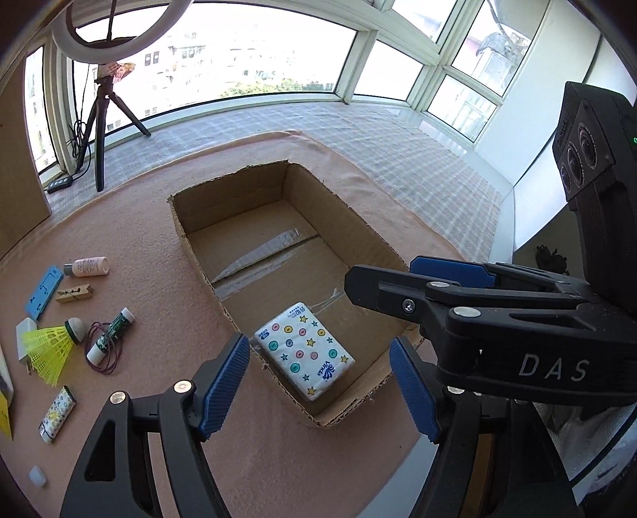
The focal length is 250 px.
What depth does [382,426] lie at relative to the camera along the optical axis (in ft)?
0.678

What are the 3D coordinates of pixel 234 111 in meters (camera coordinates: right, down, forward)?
(-0.224, -0.416, 0.511)

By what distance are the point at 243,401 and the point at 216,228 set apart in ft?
0.657

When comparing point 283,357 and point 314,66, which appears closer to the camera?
point 283,357

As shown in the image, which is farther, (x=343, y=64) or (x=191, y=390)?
(x=343, y=64)

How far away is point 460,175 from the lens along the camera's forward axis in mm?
695

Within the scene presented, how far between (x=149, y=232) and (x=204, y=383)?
0.268 meters

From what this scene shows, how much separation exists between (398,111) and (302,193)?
3.404 ft

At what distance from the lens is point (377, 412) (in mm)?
215

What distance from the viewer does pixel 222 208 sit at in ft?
0.911

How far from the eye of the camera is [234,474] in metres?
0.148

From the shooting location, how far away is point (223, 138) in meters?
0.421

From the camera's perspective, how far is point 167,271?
23.7 cm

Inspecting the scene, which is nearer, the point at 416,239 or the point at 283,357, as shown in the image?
the point at 283,357

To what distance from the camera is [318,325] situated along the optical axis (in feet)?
0.701

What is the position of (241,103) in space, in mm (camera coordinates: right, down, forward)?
(-211, -453, 523)

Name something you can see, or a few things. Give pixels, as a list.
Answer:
- green-and-white tube (111, 332)
- wooden clothespin (75, 294)
- patterned lighter-shaped stick (57, 414)
- pale pink bottle (88, 267)
- yellow plastic shuttlecock (55, 343)

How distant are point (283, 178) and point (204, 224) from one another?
0.403ft
